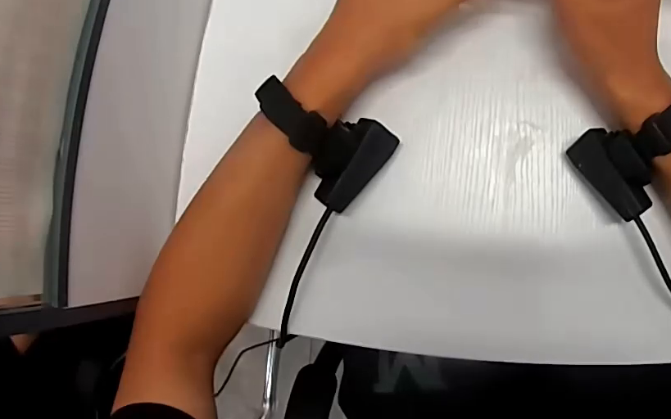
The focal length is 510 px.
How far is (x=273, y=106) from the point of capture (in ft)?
1.104

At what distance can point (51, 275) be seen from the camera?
0.949 ft

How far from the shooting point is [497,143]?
1.142 ft

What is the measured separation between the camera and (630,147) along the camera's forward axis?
28.3 cm

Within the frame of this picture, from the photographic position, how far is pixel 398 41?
0.309m

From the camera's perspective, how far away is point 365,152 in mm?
343

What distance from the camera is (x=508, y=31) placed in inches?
13.75

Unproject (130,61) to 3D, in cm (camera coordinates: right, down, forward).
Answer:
(-18.3, -11.7, 40.0)

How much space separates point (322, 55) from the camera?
322 mm

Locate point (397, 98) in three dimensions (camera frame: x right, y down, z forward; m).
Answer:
(0.045, -0.082, 0.365)

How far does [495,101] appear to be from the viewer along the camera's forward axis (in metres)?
0.349

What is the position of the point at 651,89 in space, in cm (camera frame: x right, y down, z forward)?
(19.7, -7.0, 26.5)
